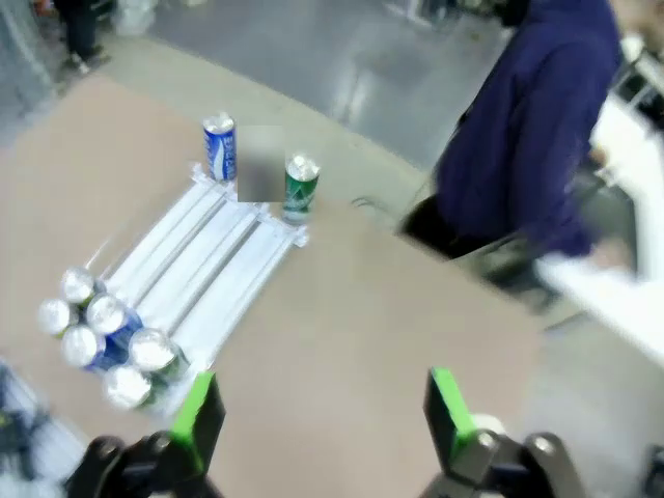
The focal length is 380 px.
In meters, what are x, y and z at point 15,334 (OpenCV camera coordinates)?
(-0.553, 0.130, 0.479)

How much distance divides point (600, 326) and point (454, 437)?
7.103 feet

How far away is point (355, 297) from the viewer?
60.9 cm

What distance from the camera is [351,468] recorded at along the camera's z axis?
492mm

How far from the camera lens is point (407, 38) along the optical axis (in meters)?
2.539

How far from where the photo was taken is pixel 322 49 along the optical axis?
2.285 meters

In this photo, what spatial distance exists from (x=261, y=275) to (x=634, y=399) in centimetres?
218.2

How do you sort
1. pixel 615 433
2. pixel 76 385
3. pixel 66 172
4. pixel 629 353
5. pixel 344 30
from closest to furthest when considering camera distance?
pixel 76 385 < pixel 66 172 < pixel 615 433 < pixel 629 353 < pixel 344 30

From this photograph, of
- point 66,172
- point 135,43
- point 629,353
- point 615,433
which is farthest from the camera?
point 135,43

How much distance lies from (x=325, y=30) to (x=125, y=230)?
245.0 cm

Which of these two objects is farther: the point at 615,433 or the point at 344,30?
the point at 344,30

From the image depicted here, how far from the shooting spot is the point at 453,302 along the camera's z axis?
63.3 centimetres

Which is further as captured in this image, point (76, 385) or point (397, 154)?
point (397, 154)

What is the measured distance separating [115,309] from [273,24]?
264.0 cm

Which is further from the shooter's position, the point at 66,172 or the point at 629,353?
the point at 629,353

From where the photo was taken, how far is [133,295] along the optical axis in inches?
21.34

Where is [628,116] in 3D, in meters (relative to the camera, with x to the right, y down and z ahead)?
(1.241, -0.602, 1.153)

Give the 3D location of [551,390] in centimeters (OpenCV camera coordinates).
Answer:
(103.0, 61.6, 149.9)

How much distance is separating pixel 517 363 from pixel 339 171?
142.6cm

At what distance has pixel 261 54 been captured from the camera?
7.116ft

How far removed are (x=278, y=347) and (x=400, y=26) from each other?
295.1cm

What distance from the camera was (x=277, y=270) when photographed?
0.607m

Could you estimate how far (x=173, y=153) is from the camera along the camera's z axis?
26.48 inches
